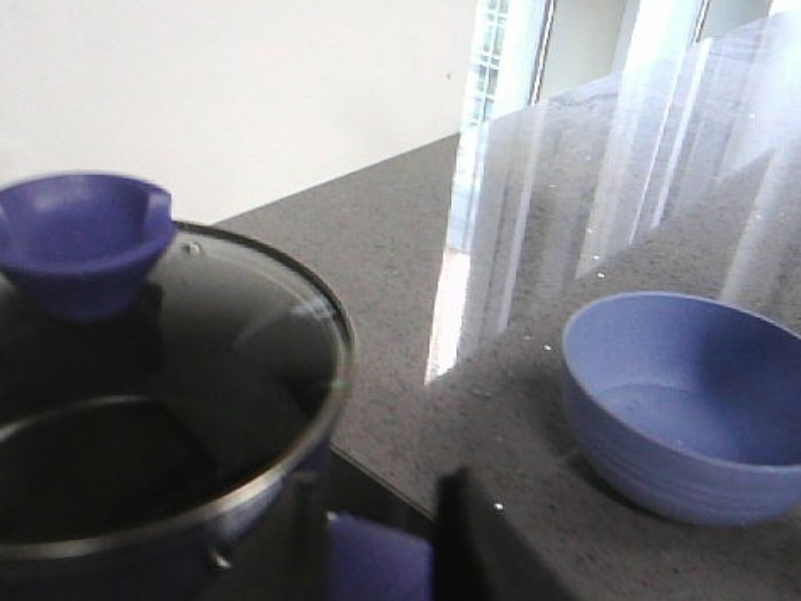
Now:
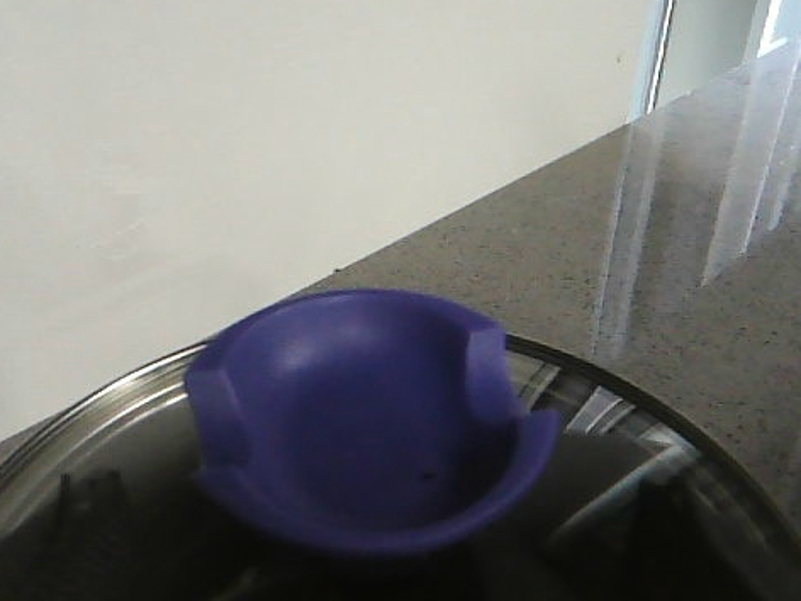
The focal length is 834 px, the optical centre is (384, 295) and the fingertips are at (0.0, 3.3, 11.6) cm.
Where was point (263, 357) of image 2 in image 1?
[26, 200]
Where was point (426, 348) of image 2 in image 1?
[122, 203]
